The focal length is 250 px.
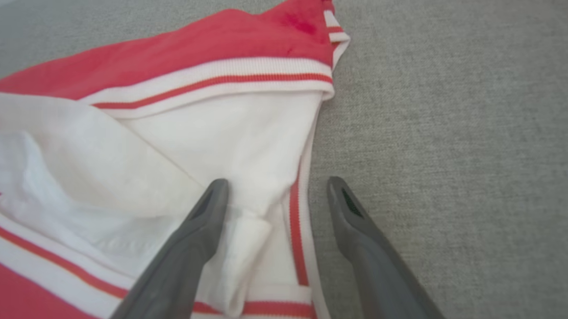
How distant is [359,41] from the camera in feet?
0.444

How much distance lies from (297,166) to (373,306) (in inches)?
2.35

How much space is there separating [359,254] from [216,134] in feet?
0.264

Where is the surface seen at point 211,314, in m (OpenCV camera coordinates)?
(-0.026, 0.056, 0.087)

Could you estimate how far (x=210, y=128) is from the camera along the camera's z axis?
0.390 feet

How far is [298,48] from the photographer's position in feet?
0.390

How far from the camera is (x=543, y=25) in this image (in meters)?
0.121

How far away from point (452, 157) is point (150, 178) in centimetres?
12.9

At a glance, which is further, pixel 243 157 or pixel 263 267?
pixel 243 157

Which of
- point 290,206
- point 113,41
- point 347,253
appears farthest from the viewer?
point 113,41

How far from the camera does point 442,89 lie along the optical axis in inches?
4.45

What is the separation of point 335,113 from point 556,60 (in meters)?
0.104

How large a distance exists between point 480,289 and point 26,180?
0.657 ft

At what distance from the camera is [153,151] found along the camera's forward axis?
0.121 meters

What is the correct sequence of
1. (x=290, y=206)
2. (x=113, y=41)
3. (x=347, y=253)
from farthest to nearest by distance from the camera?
1. (x=113, y=41)
2. (x=290, y=206)
3. (x=347, y=253)

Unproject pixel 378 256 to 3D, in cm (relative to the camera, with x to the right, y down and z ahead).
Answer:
(2.7, 2.7, 6.8)

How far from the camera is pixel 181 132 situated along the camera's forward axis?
12.2 centimetres

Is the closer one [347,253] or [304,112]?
[347,253]

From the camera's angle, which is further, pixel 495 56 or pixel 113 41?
pixel 113 41

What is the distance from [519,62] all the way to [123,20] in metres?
0.247

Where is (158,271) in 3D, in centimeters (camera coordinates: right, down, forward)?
(-3.3, 3.0, 6.4)

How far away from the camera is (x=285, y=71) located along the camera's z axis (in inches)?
4.57

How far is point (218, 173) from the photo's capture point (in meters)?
0.113
